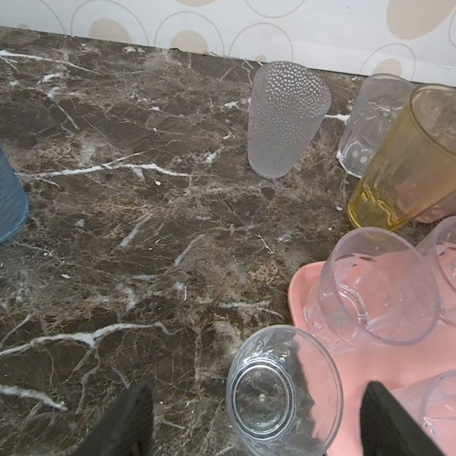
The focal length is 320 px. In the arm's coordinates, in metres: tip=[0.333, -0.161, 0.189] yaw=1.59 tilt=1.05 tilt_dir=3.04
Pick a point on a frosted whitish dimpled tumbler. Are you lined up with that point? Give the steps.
Frosted whitish dimpled tumbler: at (290, 95)
Where the gripper would land, going straight down: (201, 428)
Error right in the image ≈ 0.063 m
Error up in the image ≈ 0.275 m
Image right, in the arm's axes = (cos(yaw), sin(yaw)) = (cos(1.59), sin(1.59)) = (-0.019, 1.000)
Image up, in the arm's axes = (-sin(yaw), cos(yaw)) = (-1.000, -0.019)
Move = error right × image right + error up × image up = 0.063 × (-0.019, 1.000) + 0.275 × (-1.000, -0.019) = (-0.276, 0.058) m
New position = tip + move = (0.333, -0.161) + (-0.276, 0.058) = (0.057, -0.103) m
Distance to move = √((-0.276)² + 0.058²) = 0.282 m
Lined up (within 0.02 m)? 0.282 ≥ 0.02, so no
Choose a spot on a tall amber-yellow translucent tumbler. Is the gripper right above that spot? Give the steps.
Tall amber-yellow translucent tumbler: at (406, 175)
Where the gripper would land, going straight down: (201, 428)
Error right in the image ≈ 0.153 m
Error up in the image ≈ 0.171 m
Image right, in the arm's axes = (cos(yaw), sin(yaw)) = (cos(1.59), sin(1.59)) = (-0.019, 1.000)
Image up, in the arm's axes = (-sin(yaw), cos(yaw)) = (-1.000, -0.019)
Move = error right × image right + error up × image up = 0.153 × (-0.019, 1.000) + 0.171 × (-1.000, -0.019) = (-0.174, 0.150) m
New position = tip + move = (0.333, -0.161) + (-0.174, 0.150) = (0.159, -0.011) m
Distance to move = √((-0.174)² + 0.150²) = 0.230 m
Lined up (within 0.02 m)? 0.230 ≥ 0.02, so no
